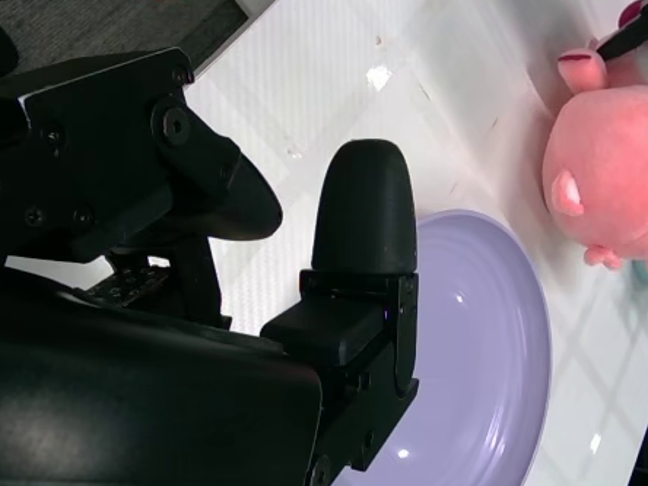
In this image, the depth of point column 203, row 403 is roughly 7 cm.
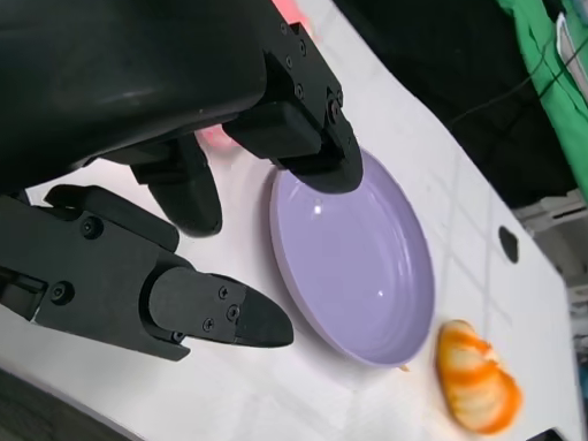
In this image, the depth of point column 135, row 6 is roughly 7 cm.
